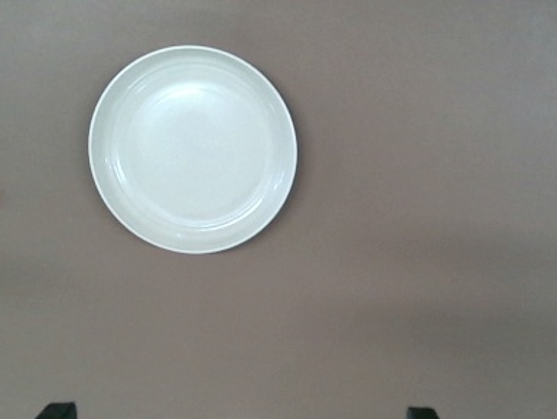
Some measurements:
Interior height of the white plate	1.1 centimeters
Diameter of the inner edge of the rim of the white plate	18.5 centimeters
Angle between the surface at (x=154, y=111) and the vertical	87°
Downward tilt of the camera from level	78°
